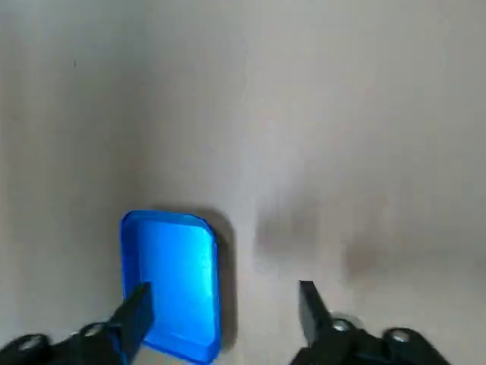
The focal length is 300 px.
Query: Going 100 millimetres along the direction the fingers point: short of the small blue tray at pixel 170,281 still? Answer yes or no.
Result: No.
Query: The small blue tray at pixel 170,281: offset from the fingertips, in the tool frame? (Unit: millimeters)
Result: left: 47, down: 27, forward: 64
